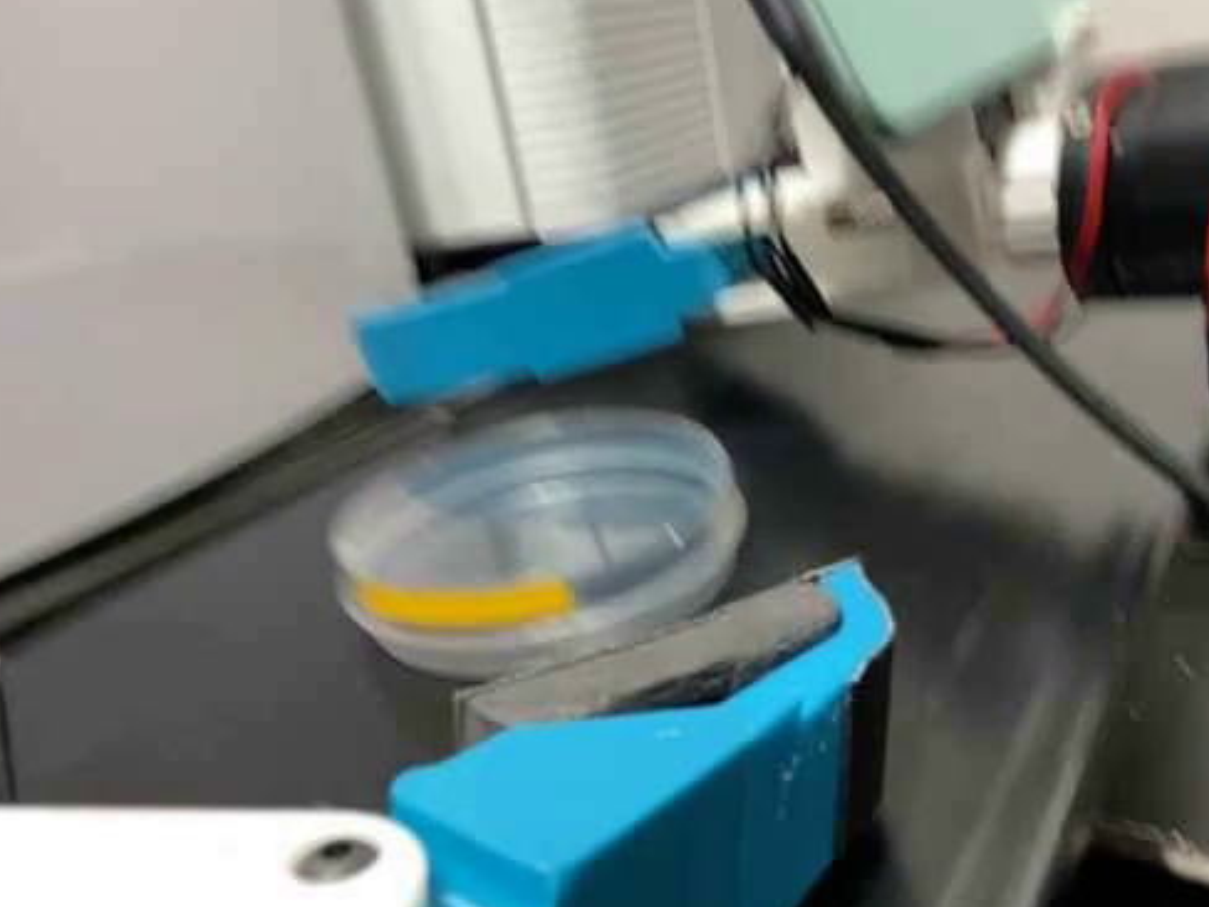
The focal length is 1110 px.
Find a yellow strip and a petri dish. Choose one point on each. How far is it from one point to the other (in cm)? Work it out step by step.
Yellow strip: at (546, 598), depth ≈ 22.2 cm
Petri dish: at (528, 489), depth ≈ 28.0 cm
Offset in the image plane ≈ 2.4 cm
Depth offset = 28.0 - 22.2 = 5.8 cm
Distance = √(offset in the image plane² + depth offset²) = √(2.4² + 5.8²) = 6.3 cm
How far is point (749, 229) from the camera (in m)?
0.303
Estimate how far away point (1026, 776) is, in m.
0.171
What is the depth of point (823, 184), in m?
0.294
